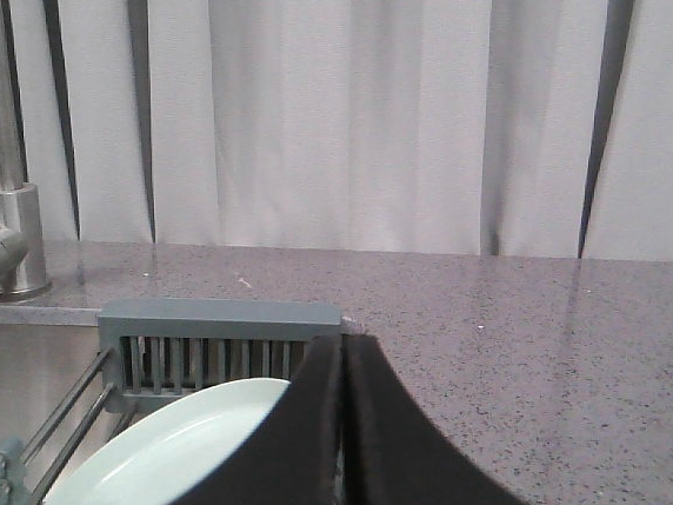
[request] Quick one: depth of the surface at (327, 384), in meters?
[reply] 0.093 m
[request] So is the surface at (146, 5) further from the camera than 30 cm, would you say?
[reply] yes
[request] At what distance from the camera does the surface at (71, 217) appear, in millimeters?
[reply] 636 mm
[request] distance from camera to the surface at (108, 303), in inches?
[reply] 19.0 in
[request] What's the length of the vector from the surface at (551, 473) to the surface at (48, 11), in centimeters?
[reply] 59.3 cm
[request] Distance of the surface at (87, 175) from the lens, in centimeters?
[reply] 61.0 cm
